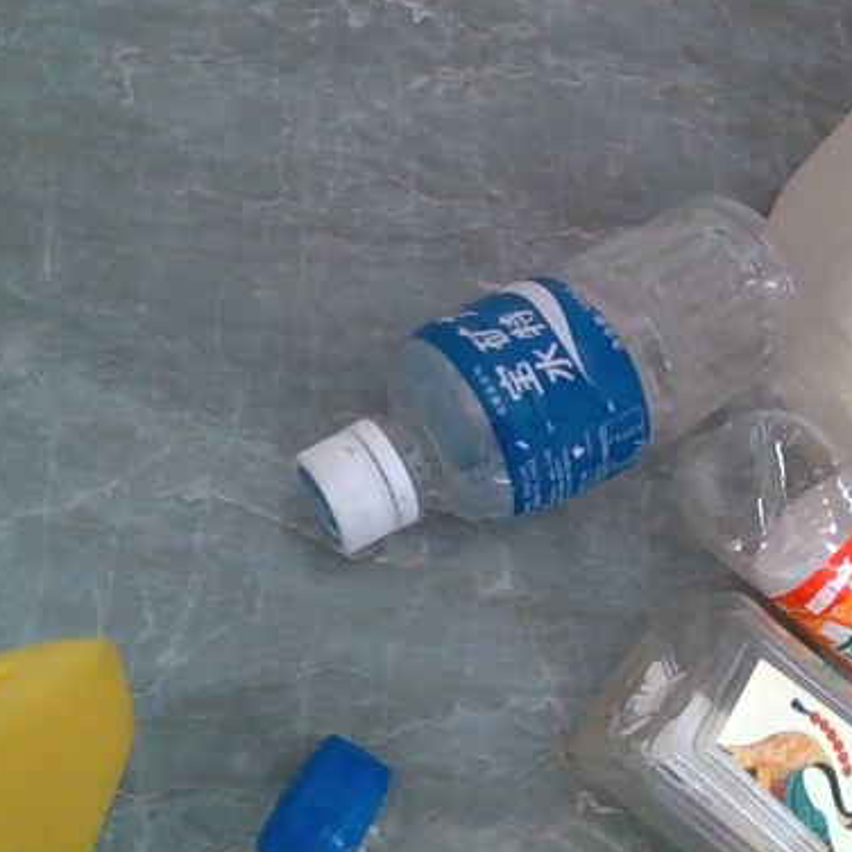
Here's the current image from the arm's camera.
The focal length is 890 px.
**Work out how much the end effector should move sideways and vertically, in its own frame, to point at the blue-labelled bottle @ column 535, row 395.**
left: 0.9 cm, then down: 3.8 cm

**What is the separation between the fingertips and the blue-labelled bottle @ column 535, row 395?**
14.1 cm

